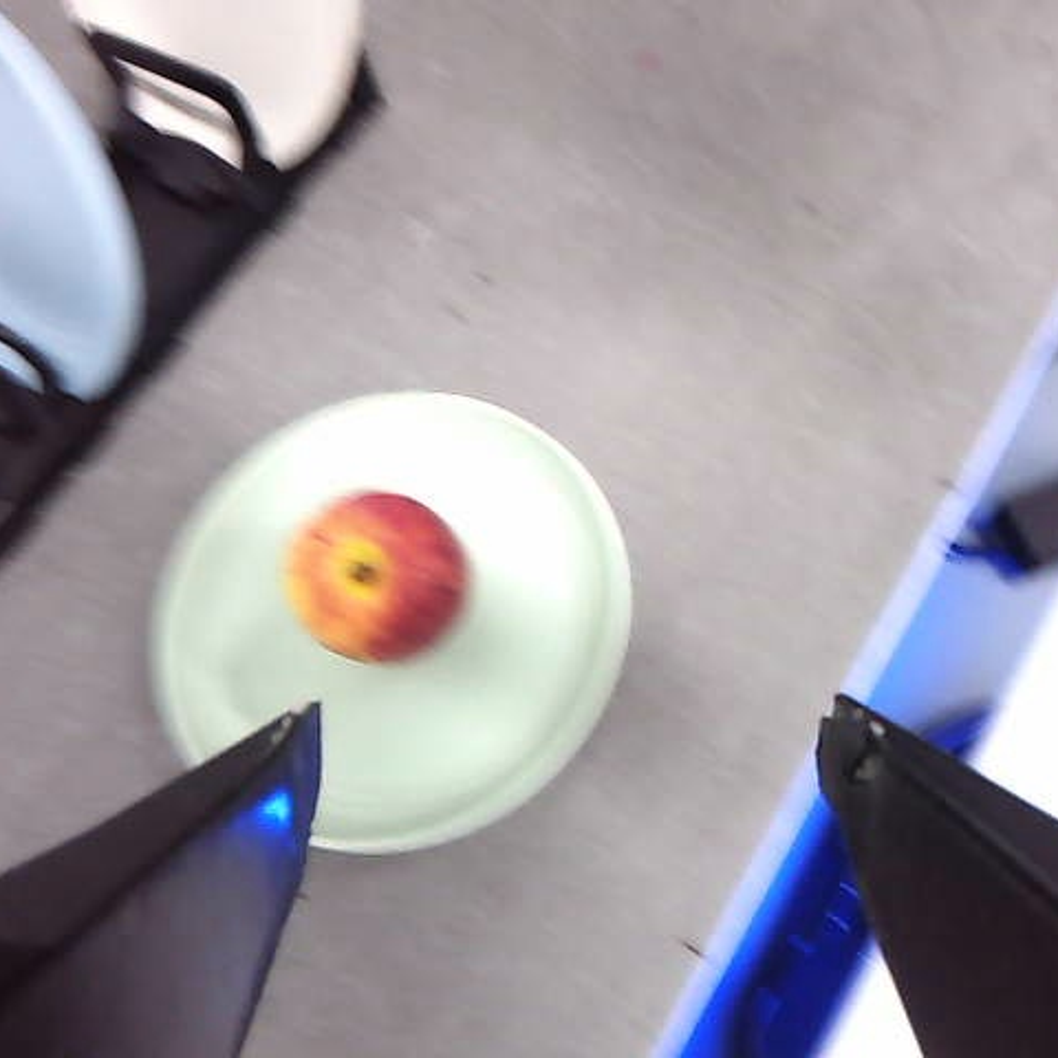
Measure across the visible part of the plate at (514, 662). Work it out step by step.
Actual span: about 20.2 cm
Edges: (208, 494), (584, 741)
Span in the image = sqrt((584 - 208)^2 + (741 - 494)^2) = 450 px
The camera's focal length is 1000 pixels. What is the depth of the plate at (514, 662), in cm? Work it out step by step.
Depth = focal length * actual span / span in the image = 1000 * 20.2 / 450 = 44.9 cm
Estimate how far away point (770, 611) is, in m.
0.43
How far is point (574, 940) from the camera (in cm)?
38.9
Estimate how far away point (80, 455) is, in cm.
49.5
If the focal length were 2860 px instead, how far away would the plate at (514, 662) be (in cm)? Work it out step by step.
Depth = focal length * actual span / span in the image = 2860 * 20.2 / 450 = 128.4 cm
